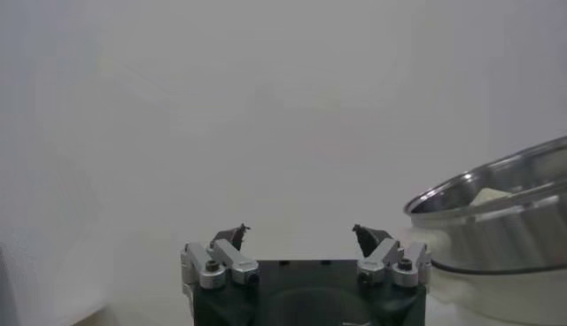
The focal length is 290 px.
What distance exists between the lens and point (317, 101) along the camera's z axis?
0.626m

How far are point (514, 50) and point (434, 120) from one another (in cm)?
22.7

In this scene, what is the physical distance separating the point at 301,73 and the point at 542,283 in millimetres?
508

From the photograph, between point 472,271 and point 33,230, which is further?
point 33,230

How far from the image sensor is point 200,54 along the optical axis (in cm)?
60.7

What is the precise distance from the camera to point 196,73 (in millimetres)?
609

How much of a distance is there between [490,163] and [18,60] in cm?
92.4

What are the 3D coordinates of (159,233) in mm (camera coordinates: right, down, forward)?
(-268, 148, 623)

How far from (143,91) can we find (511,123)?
801 mm

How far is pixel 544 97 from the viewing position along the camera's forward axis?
2.086 feet

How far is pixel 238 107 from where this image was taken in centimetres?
61.7

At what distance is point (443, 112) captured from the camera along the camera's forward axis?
25.01 inches

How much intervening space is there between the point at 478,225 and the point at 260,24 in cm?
53.9

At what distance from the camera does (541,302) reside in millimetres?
266

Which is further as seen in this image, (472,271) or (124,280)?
(124,280)

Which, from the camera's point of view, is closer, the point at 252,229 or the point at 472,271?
the point at 472,271

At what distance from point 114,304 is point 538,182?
82.9cm

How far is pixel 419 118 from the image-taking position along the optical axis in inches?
25.15

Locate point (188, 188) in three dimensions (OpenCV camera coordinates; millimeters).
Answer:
(-206, 51, 622)

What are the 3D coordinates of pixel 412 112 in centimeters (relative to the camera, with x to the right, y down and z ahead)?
(28.0, -11.3, 63.9)

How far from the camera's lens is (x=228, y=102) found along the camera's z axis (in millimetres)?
616
